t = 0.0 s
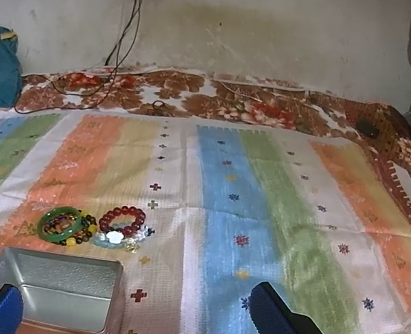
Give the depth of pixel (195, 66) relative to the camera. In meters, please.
That's 1.062 m.

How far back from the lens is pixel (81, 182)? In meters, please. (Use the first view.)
0.492 m, roughly.

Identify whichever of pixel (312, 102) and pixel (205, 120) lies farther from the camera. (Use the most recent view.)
Probably pixel (312, 102).

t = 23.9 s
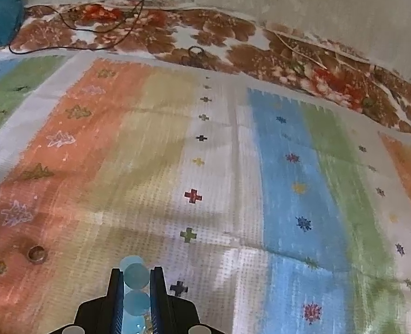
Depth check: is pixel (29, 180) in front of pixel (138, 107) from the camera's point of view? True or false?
true

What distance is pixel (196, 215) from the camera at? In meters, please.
It's 0.303 m away.

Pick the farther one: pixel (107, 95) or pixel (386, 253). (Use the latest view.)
Pixel (107, 95) is farther.

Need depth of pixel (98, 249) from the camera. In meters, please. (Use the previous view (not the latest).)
The depth is 0.362 m.

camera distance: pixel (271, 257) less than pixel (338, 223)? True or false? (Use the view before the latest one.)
true

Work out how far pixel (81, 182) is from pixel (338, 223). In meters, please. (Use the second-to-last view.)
Best guess: 0.488 m.

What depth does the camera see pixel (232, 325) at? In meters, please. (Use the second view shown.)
Roughly 0.223 m.

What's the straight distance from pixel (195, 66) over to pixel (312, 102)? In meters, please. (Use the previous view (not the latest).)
The distance is about 0.455 m.

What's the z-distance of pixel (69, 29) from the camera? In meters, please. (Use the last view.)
About 0.669 m.

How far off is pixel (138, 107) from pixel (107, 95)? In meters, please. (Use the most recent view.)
Estimated: 0.063 m.

